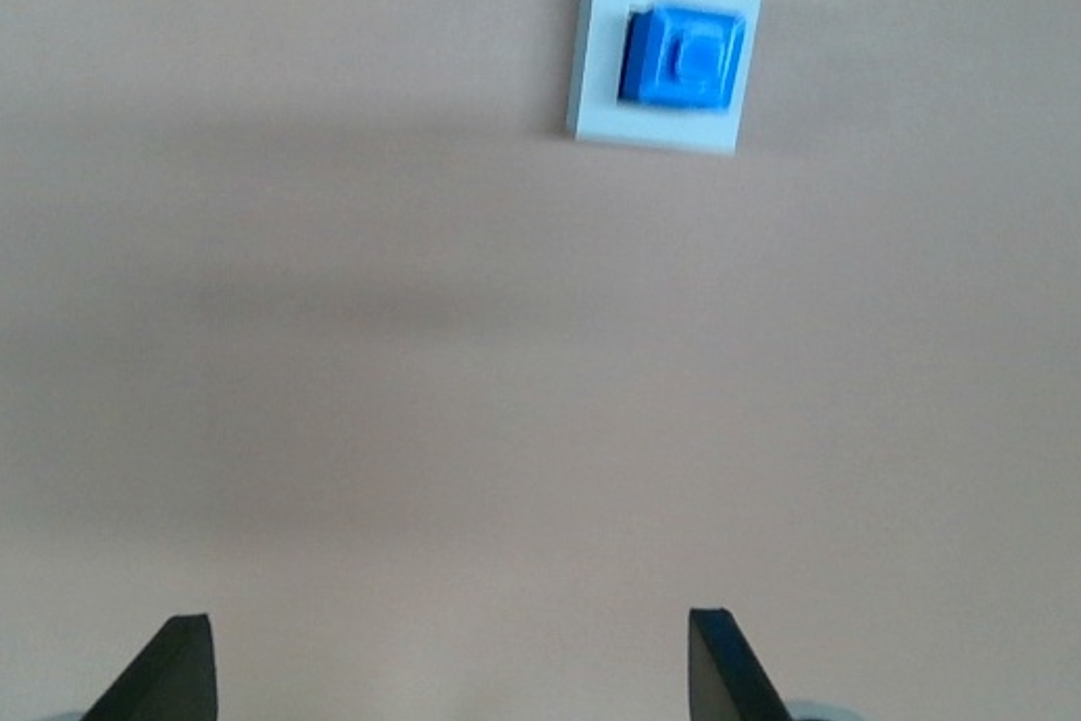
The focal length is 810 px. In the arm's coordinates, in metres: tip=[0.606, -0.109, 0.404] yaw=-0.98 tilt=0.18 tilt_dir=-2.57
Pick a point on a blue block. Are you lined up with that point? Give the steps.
Blue block: at (663, 46)
Going straight down, the gripper lands at: (497, 229)
Offset right in the image ≈ 0.085 m
Offset up in the image ≈ 0.110 m
Image right, in the arm's axes = (cos(yaw), sin(yaw)) = (cos(-0.98), sin(-0.98)) = (0.557, -0.830)
Image up, in the arm's axes = (-sin(yaw), cos(yaw)) = (0.830, 0.557)
Move = offset right × image right + offset up × image up = 0.085 × (0.557, -0.830) + 0.110 × (0.830, 0.557) = (0.139, -0.009) m
Goal = tip + move = (0.606, -0.109) + (0.139, -0.009) = (0.745, -0.118) m
Length of the move = √(0.139² + (-0.009)²) = 0.139 m
Lined up (within 0.02 m)? 0.139 ≥ 0.02, so no
